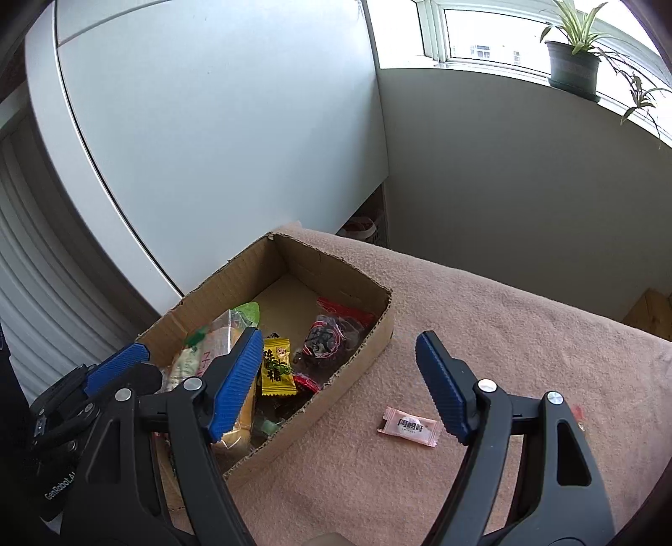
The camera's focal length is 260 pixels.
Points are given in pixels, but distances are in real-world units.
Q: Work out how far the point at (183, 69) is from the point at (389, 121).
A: I'd say 0.533 metres.
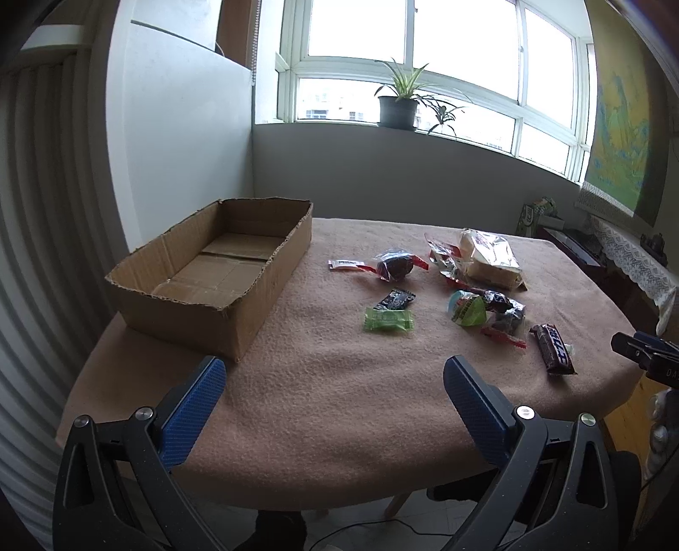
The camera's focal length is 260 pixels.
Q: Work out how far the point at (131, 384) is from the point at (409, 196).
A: I'd say 0.930 metres.
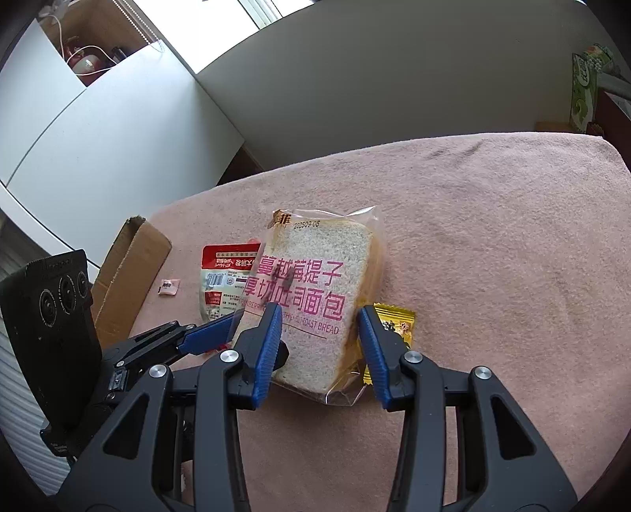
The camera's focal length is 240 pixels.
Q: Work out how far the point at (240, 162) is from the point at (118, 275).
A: I'd say 0.682 metres.
